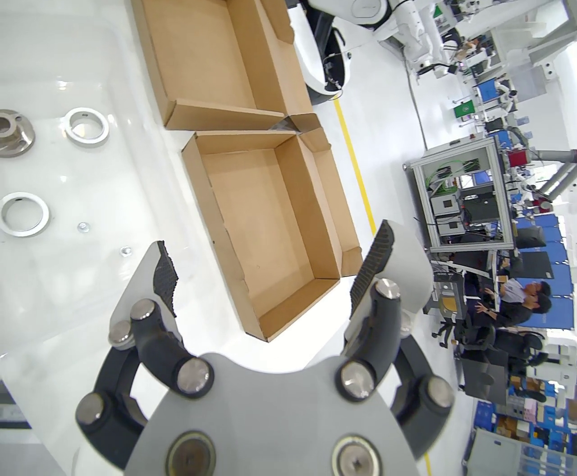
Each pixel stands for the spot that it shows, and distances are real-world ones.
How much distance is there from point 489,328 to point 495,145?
7.244 ft

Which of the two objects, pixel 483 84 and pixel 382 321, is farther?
pixel 483 84

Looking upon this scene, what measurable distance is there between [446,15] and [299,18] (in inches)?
176.98

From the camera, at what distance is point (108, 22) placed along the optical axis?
292 mm

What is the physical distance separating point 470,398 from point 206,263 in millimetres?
5987

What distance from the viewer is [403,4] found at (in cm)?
80.9

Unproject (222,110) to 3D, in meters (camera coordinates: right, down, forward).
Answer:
(-0.085, -0.186, 0.329)

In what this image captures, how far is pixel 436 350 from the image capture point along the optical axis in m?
2.852

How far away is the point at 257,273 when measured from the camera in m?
0.408

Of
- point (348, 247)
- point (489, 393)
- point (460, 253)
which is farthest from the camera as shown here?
point (489, 393)

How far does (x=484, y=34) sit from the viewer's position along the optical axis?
409.2 centimetres

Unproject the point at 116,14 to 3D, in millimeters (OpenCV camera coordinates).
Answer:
(-247, -335, 299)

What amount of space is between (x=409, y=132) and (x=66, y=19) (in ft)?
11.727

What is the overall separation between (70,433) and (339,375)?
368 millimetres

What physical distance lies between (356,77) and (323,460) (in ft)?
9.518

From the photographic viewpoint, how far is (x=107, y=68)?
29.1 centimetres

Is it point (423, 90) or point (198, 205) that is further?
point (423, 90)

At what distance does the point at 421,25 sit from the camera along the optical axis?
83.7 centimetres

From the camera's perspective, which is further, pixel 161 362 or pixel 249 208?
pixel 249 208

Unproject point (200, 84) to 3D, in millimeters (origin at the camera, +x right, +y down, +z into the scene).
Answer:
(-138, -263, 378)

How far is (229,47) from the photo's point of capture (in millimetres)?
428

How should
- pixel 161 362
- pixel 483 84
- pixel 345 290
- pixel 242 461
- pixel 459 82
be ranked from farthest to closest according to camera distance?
1. pixel 459 82
2. pixel 483 84
3. pixel 345 290
4. pixel 161 362
5. pixel 242 461

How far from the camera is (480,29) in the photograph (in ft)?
13.196
